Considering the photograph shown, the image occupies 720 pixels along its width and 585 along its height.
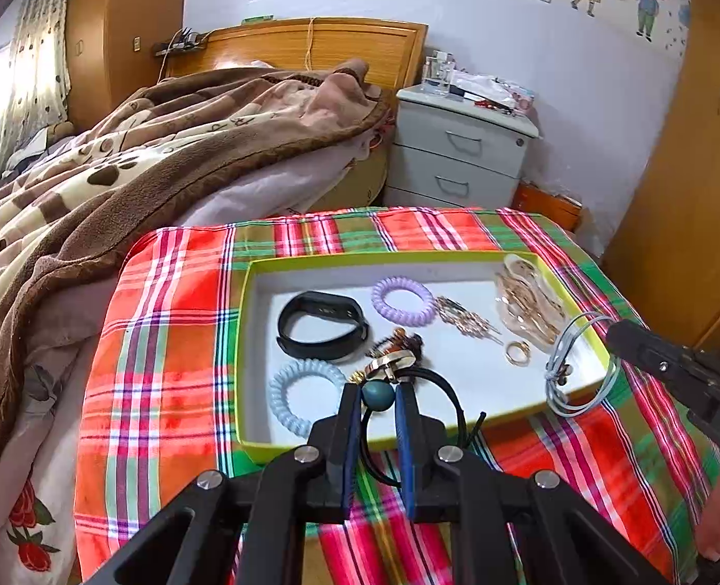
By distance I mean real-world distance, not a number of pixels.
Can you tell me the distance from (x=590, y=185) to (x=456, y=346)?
1.30 metres

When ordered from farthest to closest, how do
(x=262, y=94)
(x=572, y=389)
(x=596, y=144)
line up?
(x=596, y=144) → (x=262, y=94) → (x=572, y=389)

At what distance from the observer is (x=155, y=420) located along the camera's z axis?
167 mm

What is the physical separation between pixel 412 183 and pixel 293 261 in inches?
29.66

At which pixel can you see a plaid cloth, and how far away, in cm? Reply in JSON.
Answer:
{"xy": [164, 368], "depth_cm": 19.7}

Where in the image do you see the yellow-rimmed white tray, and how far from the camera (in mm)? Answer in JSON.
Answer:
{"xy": [246, 317], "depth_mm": 211}

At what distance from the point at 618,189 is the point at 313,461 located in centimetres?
152.1

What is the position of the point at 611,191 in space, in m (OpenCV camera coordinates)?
(1.073, -0.458, 0.999)

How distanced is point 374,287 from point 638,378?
0.29m

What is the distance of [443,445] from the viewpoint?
7.8cm

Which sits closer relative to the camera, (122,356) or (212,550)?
(212,550)

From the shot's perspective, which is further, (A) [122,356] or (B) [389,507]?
(A) [122,356]

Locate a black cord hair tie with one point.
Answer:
[448,393]

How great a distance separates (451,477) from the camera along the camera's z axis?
0.07 meters

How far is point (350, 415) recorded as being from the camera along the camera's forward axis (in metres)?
0.09

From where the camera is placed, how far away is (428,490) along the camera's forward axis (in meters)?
0.06

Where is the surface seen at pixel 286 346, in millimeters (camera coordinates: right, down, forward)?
(-51, 37, 212)

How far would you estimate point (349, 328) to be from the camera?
239mm

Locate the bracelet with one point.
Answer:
[582,364]

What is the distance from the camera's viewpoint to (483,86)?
0.81m

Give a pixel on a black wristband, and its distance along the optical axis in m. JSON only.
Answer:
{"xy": [321, 324], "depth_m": 0.241}

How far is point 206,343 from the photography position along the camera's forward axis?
0.22 metres
